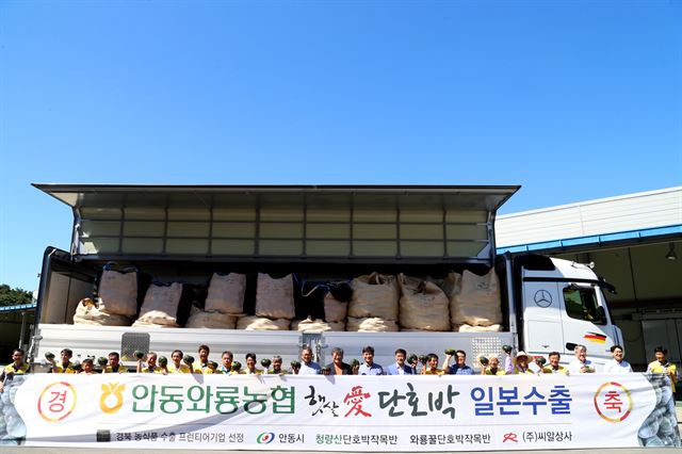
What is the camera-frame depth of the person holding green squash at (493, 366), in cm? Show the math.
Edges: (480, 372), (506, 372)
Real size across the line of sight ≈ 33.4 cm
Size in pixels = 506 − 480 = 26 px
Focal length ≈ 540 px
Distance from the camera = focal length × real size / size in pixels = 540 × 33.4 / 26 = 693.7 cm
